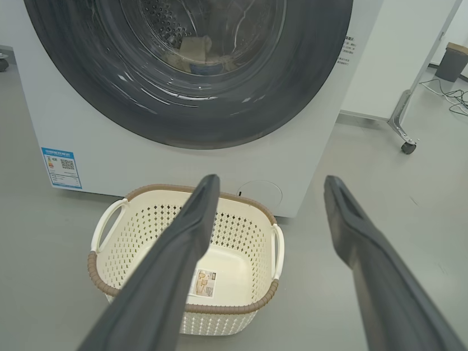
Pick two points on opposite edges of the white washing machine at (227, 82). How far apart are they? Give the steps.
Real size ≈ 58.9 cm
Edges: (22, 82), (350, 82)
Size in the image = 350 - 22 = 328 px
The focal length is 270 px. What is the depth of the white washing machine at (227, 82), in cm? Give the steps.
Depth = focal length · real size / size in the image = 270 · 58.9 / 328 = 48.5 cm
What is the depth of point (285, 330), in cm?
50.3
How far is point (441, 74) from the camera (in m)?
3.10
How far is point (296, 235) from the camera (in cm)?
69.5
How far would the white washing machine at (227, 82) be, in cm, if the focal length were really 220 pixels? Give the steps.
Depth = focal length · real size / size in the image = 220 · 58.9 / 328 = 39.5 cm
